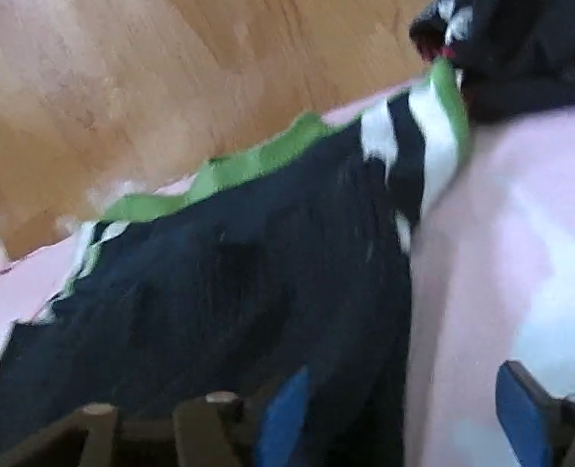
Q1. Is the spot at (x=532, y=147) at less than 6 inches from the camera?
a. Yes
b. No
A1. b

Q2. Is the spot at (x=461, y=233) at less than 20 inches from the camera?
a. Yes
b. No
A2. a

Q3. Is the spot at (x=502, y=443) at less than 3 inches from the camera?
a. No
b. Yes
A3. a

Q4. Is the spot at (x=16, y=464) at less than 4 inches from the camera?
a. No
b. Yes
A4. b

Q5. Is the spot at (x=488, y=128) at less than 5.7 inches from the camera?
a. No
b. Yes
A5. a

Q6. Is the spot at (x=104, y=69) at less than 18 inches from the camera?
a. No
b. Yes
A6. a

